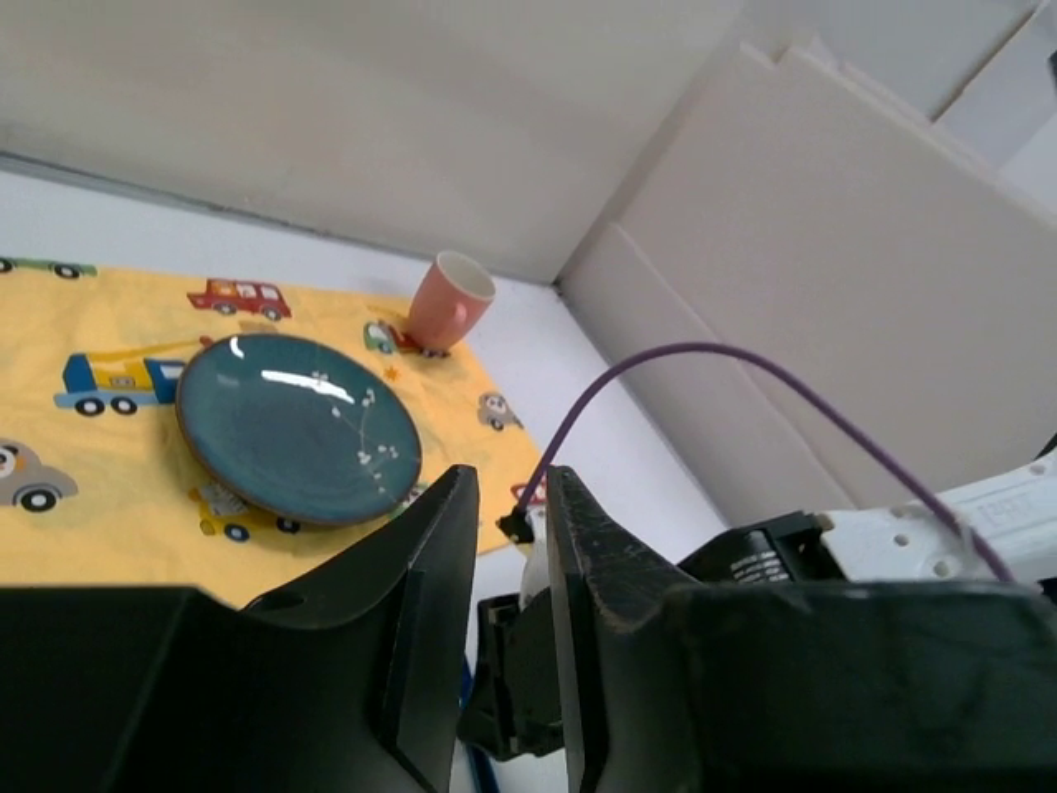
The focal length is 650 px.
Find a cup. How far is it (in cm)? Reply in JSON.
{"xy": [456, 289], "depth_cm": 71.6}
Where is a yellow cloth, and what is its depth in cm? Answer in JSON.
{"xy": [137, 524], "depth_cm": 43.6}
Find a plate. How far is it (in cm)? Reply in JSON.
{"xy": [294, 428], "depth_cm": 56.6}
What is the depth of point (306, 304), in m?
0.71
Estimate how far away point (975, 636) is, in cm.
3.2
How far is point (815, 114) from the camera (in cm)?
88.5
